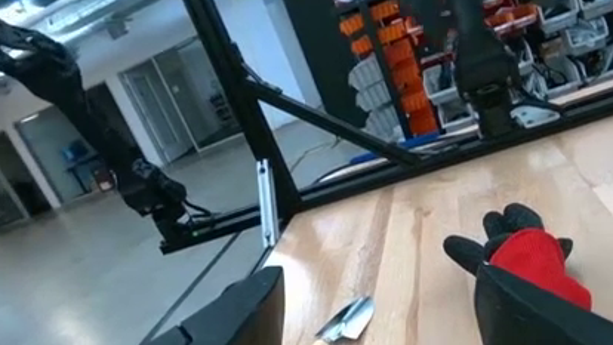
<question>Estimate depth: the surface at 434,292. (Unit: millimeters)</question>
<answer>About 436 millimeters from the camera.</answer>
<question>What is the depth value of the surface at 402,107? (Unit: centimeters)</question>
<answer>The camera is 281.9 centimeters from the surface at 402,107.</answer>
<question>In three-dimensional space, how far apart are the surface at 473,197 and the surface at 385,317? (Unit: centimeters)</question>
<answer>24.1 centimeters or so.</answer>
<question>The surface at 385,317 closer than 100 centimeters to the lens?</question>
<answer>Yes.</answer>
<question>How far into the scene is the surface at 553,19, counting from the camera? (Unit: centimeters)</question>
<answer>It's about 210.3 centimeters away.</answer>
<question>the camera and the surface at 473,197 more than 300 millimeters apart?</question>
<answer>Yes.</answer>
